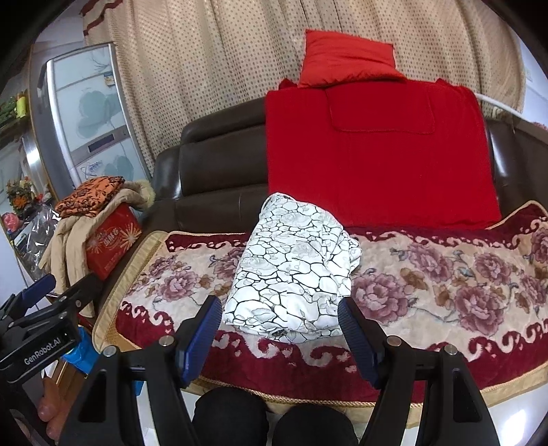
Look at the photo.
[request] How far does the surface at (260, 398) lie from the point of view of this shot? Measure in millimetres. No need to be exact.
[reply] 311 millimeters
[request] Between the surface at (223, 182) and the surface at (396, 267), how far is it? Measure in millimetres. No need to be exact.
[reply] 682 millimeters
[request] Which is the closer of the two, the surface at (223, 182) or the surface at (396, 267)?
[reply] the surface at (396, 267)
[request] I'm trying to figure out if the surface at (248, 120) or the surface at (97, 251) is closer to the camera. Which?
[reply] the surface at (97, 251)
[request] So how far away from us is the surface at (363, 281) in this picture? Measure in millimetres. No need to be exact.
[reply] 421 millimeters
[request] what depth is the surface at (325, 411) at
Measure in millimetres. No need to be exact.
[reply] 252 millimeters
